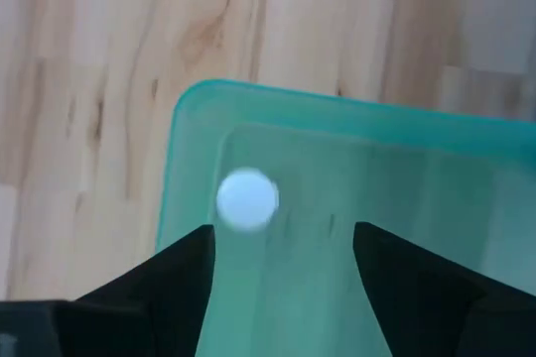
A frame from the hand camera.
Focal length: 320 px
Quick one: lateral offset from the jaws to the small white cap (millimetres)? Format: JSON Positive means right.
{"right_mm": -13}
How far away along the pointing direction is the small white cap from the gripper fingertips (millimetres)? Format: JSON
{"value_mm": 33}
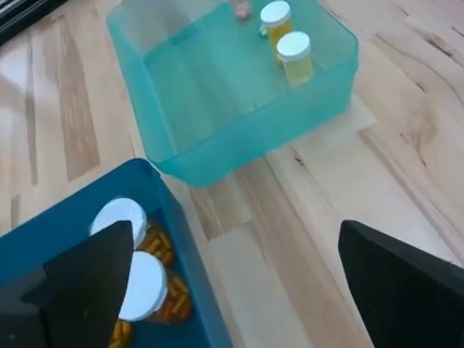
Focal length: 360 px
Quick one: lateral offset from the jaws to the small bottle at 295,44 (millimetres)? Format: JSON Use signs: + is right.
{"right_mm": 66}
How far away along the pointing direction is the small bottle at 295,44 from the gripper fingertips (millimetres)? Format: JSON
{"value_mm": 213}
